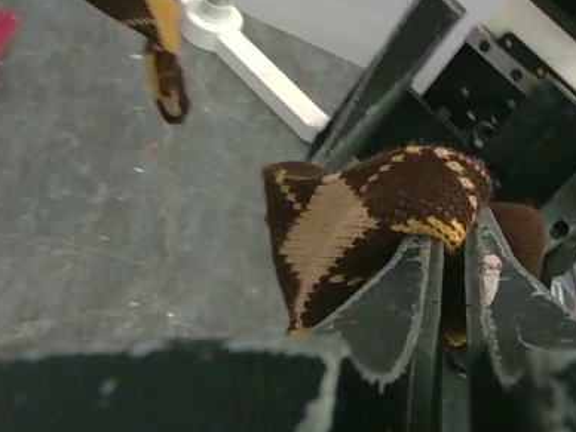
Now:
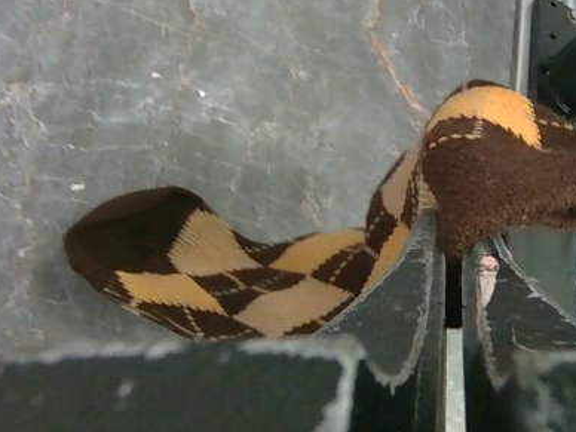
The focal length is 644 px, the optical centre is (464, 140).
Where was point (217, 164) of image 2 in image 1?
hidden
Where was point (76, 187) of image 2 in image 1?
hidden
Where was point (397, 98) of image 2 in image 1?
hidden
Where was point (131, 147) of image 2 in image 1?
hidden
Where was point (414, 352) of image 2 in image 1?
on the gripper
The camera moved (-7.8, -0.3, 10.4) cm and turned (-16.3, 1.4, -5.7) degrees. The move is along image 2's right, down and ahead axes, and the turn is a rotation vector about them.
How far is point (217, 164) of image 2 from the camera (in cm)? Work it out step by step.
In image 1: hidden, so can't triangulate
Depth ≈ 32.6 cm
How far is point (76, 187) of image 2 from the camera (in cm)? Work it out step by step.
In image 1: hidden, so can't triangulate
Depth ≈ 28.5 cm
